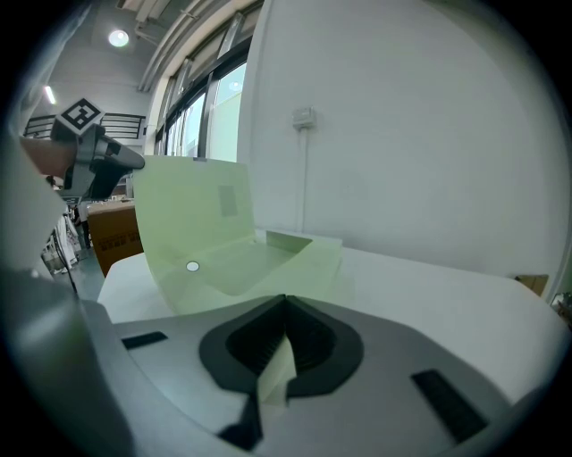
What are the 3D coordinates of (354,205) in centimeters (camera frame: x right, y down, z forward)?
(23.9, -8.3, 45.4)

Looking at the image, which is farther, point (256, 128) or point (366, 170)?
point (256, 128)

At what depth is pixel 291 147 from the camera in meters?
0.520

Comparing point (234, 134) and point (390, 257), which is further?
point (234, 134)

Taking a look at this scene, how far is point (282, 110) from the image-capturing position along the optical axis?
1.626ft

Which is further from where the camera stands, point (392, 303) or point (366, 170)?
point (366, 170)

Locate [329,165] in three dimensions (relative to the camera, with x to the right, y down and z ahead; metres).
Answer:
(0.155, -0.239, 0.468)

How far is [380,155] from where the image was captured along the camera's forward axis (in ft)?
1.230

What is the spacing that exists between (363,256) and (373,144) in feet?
1.268

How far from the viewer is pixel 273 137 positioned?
545 millimetres

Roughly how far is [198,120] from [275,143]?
1734mm

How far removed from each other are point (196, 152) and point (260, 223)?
1606 mm

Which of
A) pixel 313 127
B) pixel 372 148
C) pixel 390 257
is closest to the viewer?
pixel 390 257

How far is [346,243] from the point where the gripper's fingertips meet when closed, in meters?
0.448

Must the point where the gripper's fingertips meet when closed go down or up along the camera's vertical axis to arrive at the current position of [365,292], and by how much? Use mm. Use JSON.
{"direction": "down", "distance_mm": 66}

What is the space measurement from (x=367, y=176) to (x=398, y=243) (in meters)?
0.261

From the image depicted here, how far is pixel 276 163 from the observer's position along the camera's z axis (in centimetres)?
56.6

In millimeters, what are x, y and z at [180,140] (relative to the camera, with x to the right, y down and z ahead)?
(-1692, -1395, 1552)

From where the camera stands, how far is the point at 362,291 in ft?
0.719

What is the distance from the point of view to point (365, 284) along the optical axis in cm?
23.9

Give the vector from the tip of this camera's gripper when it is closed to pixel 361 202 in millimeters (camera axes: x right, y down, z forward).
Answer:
(268, -148, 333)

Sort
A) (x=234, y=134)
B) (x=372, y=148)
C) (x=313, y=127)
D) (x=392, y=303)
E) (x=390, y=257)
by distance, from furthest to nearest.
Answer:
(x=234, y=134) → (x=313, y=127) → (x=372, y=148) → (x=390, y=257) → (x=392, y=303)

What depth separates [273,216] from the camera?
62.6 cm

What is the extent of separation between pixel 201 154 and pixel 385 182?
1.735 m

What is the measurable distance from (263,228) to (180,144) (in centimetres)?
223.7

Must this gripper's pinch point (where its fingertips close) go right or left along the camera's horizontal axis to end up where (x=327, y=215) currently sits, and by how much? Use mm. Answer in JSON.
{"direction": "right", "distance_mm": 160}

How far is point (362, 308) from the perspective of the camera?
7.11 inches
